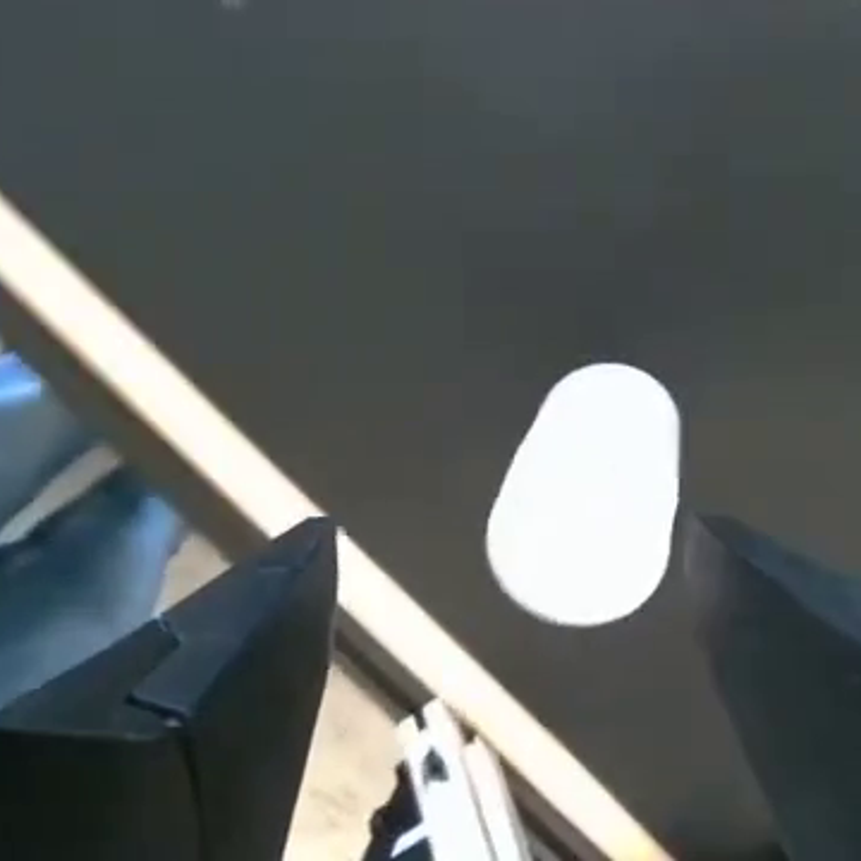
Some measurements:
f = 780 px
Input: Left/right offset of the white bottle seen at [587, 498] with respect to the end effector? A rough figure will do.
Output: Right by 0.01 meters.
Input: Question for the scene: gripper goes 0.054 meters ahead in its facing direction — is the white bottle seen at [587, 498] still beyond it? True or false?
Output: False.
